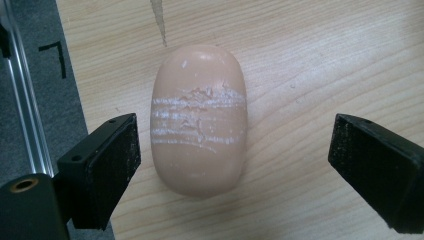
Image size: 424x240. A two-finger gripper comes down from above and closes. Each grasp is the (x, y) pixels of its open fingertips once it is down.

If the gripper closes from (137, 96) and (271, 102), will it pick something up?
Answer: Yes

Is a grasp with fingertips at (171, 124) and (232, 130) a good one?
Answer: No

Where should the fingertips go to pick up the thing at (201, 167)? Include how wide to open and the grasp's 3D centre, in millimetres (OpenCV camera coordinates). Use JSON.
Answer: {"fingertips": [[141, 118], [263, 123]], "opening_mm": 79, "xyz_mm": [-7, 0, 140]}

